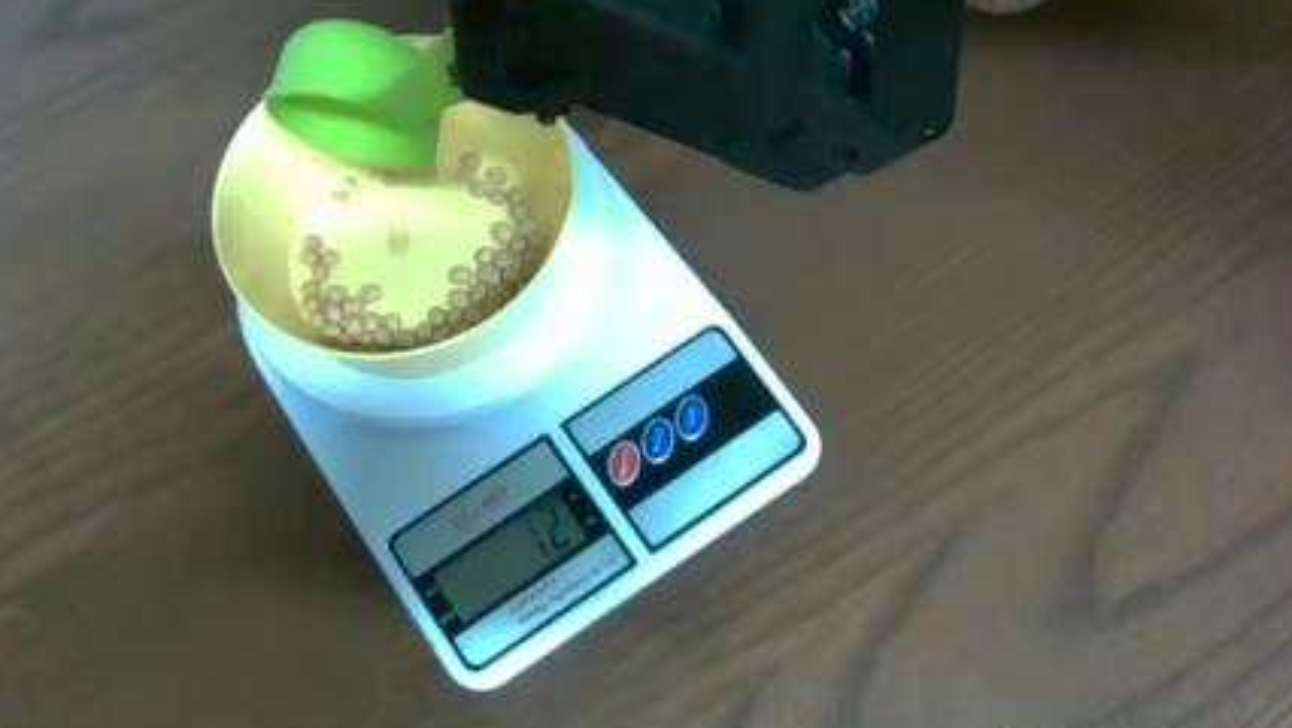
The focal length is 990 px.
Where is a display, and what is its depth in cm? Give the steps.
Position in the image: (544, 532)
Endpoints: (446, 600), (571, 514)
Size in the image = √((571 - 446)² + (600 - 514)²) = 152 px
True size ≈ 5.2 cm
Depth = focal length × true size / size in the image = 990 × 5.2 / 152 = 33.9 cm
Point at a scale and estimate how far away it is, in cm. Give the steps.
Position in the image: (544, 471)
Endpoints: (347, 512), (700, 282)
Size in the image = √((700 - 347)² + (512 - 282)²) = 421 px
True size ≈ 15.1 cm
Depth = focal length × true size / size in the image = 990 × 15.1 / 421 = 35.5 cm
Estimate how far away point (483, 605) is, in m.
0.335
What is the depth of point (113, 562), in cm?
37.4
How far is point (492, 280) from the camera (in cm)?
34.1
